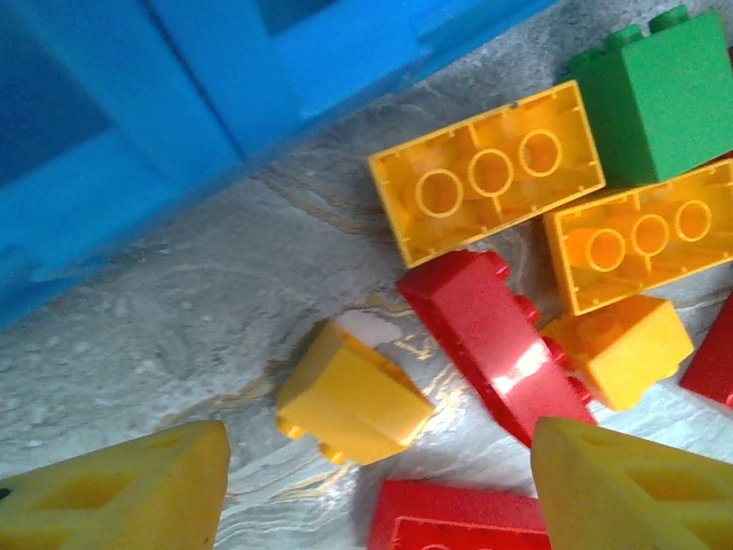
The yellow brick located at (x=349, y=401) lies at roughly 114 mm from the camera.
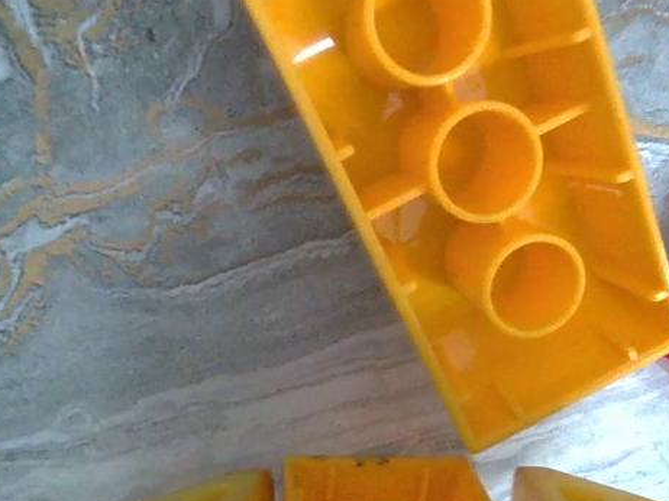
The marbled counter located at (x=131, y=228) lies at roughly 80 mm from the camera.
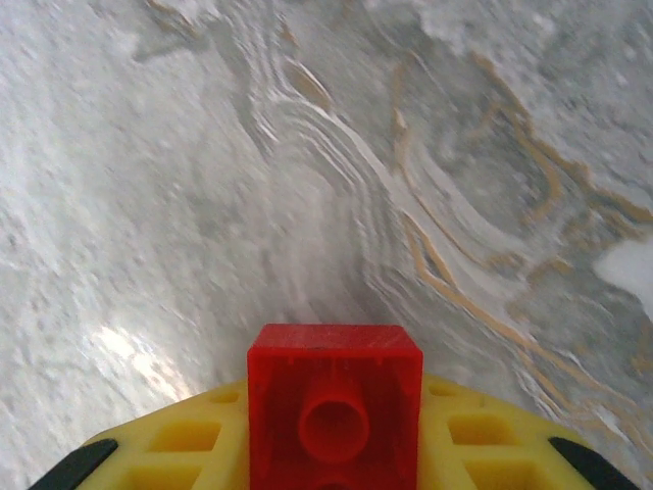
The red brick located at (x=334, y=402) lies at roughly 70 mm from the camera.
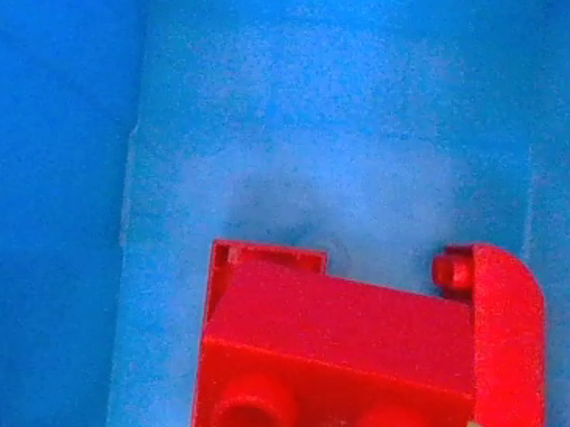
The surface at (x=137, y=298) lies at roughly 188 mm from the camera.
